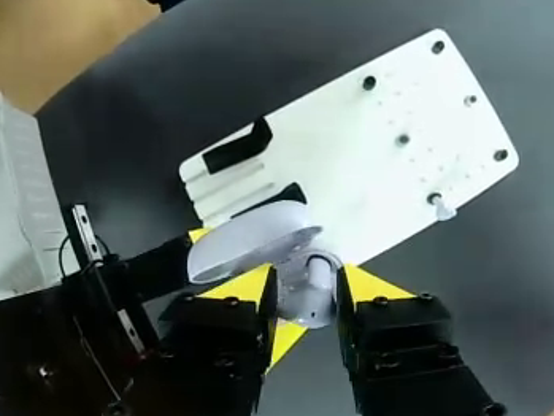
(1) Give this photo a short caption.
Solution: Robot gripper working above a white board
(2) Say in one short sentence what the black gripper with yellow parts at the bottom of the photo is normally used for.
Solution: It is used to grasp and move objects.
(3) Please tell me the depth of pixel x=432, y=359 as seen from the camera.
Solution: approx. 0.070 meters
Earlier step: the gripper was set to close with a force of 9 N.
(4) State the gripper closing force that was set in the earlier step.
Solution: 9 N
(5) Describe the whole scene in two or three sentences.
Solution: A black gripper with yellow parts reaches in from the bottom of the photo, with a rounded pale object and a small whitish piece near its fingers. Beyond it, a white board with rounded corners and several small dark pegs or knobs lies on a dark surface. Part of a white container shows at the left edge, and a brown area is visible in the upper left corner.
(6) distance camera the point located at x=245, y=248
Solution: approx. 0.103 meters
(7) At what distance from the camera does the small white earbud located at x=316, y=272 appear?
Solution: approx. 0.116 meters
